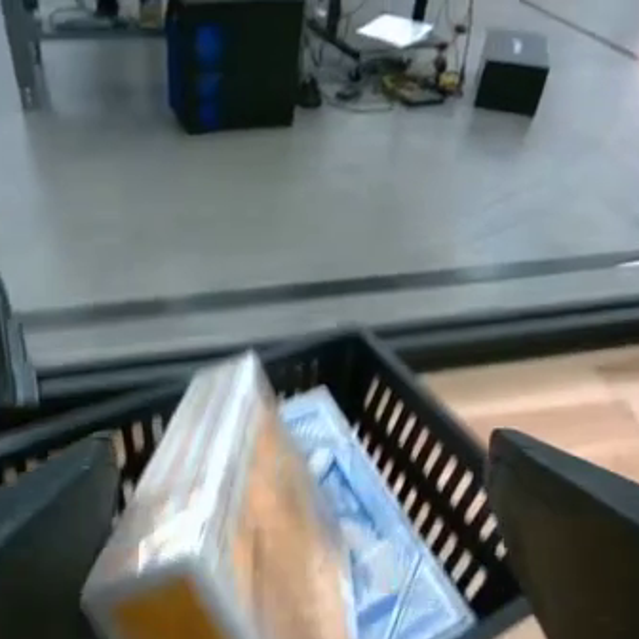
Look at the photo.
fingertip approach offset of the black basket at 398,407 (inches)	4.3
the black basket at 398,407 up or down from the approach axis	down
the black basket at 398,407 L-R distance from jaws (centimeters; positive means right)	4.4
